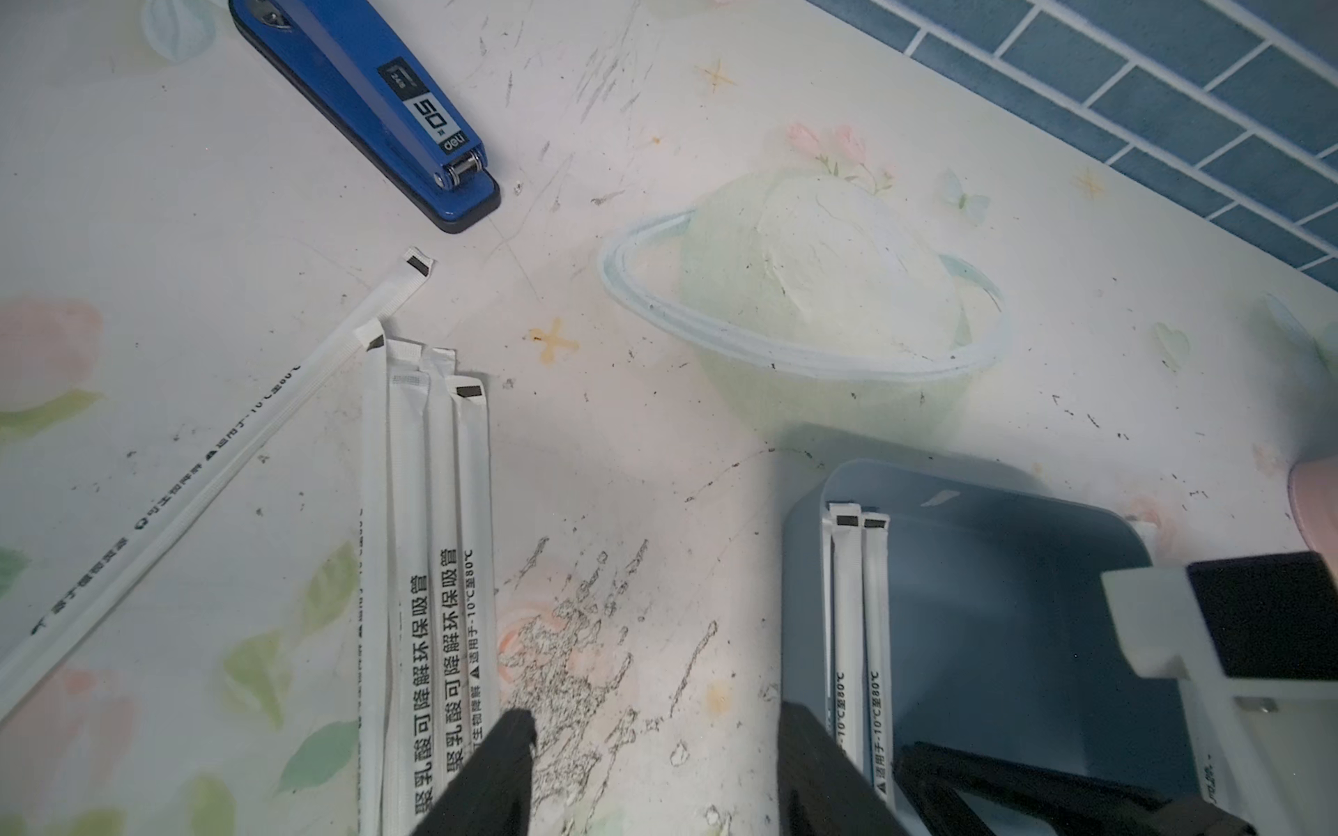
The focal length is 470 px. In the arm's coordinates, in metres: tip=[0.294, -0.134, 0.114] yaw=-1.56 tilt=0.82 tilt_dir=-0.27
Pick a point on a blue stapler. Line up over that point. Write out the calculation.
Blue stapler: at (378, 95)
Where the gripper would land: (581, 659)
Gap right in the picture: about -0.100 m
Gap up in the picture: about 0.209 m
Picture right, in the arm's axes = (cos(yaw), sin(yaw)) = (cos(-1.56), sin(-1.56)) = (0.011, -1.000)
Picture up, in the arm's axes = (-sin(yaw), cos(yaw)) = (1.000, 0.011)
Move = gap right * picture right + gap up * picture up = -0.100 * (0.011, -1.000) + 0.209 * (1.000, 0.011) = (0.208, 0.102) m
Goal = tip + move = (0.294, -0.134) + (0.208, 0.102) = (0.502, -0.032) m
Length of the move = sqrt(0.208^2 + 0.102^2) = 0.232 m
Already lined up (within 0.02 m)? 0.232 >= 0.02, so no
